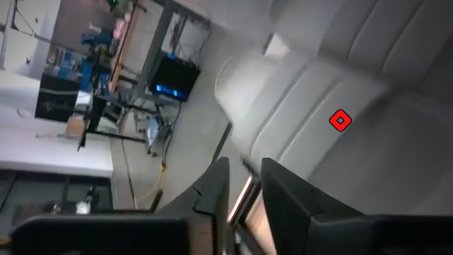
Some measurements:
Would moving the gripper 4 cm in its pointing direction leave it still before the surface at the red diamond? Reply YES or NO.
NO
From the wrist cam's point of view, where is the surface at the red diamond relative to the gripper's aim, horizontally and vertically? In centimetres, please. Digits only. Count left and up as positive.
(-5.2, +1.6)
